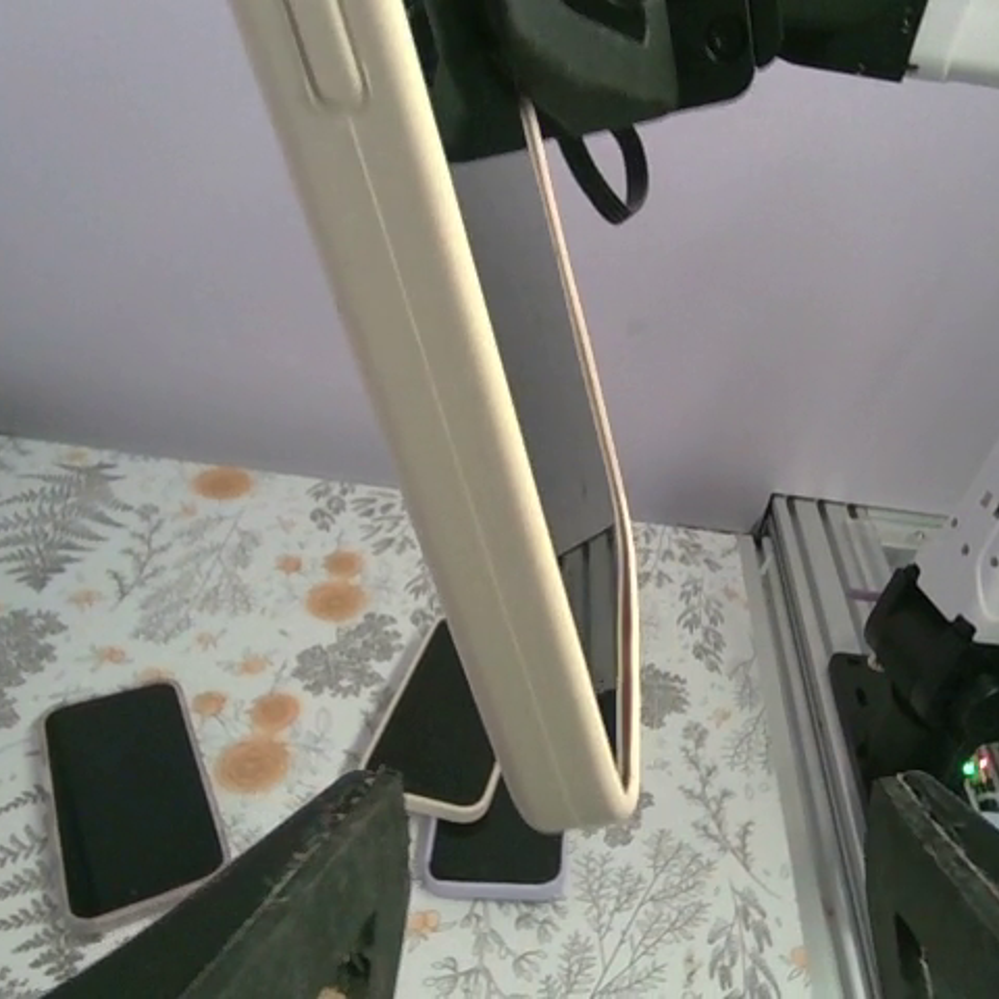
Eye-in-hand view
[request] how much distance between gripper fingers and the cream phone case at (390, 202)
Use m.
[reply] Looks like 0.066 m.
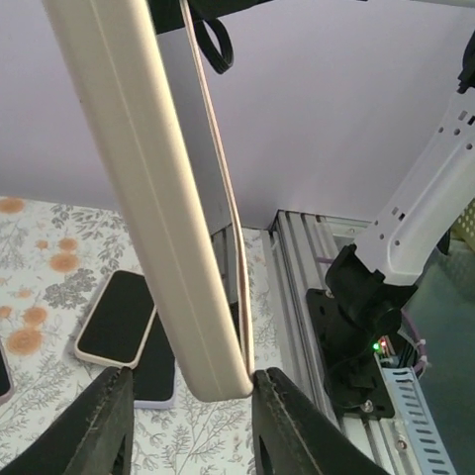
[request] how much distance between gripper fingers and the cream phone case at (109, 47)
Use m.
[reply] Looks like 0.072 m.
